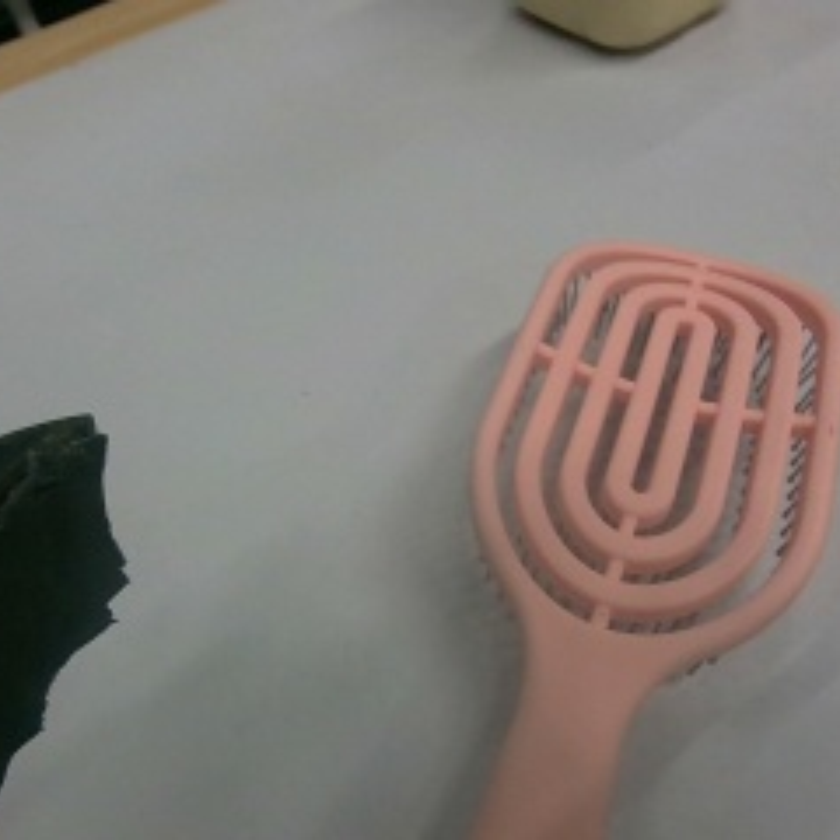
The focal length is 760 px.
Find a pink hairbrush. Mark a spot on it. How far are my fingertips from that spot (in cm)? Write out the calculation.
Where the fingertips would meet: pixel (474, 471), depth ≈ 11.4 cm
Pink hairbrush: pixel (652, 470), depth ≈ 16.4 cm
Forward = object depth - fingertip depth = 16.4 - 11.4 = 5.0 cm
Right of the fingertips ≈ 4.3 cm
Down from the fingertips ≈ 0.3 cm
Straight-line distance = sqrt(forward^2 + right^2 + down^2) = sqrt(5.0^2 + 4.3^2 + 0.3^2) = 6.6 cm
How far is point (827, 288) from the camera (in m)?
0.232
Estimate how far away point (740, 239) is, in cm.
24.8
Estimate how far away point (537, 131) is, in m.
0.295
